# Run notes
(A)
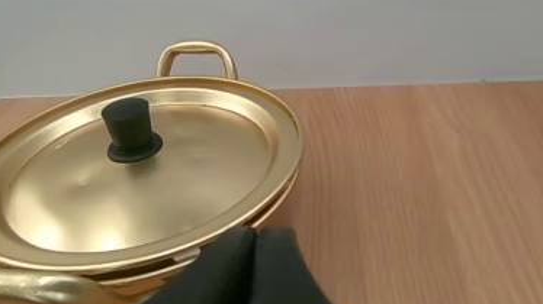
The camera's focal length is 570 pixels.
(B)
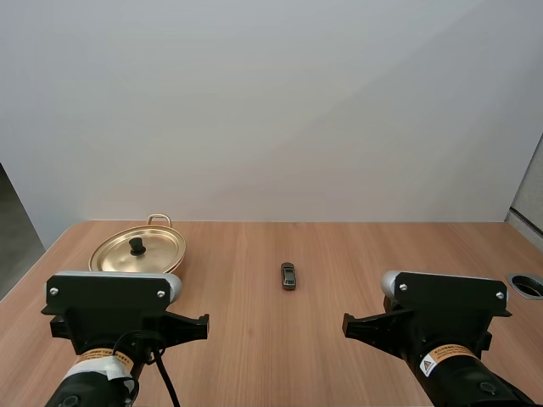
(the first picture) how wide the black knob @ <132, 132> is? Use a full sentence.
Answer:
The true width of the black knob @ <132, 132> is 2.0 cm.
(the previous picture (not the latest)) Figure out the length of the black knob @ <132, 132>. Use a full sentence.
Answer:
Based on the photo, the length of the black knob @ <132, 132> is estimated at 3.2 cm.
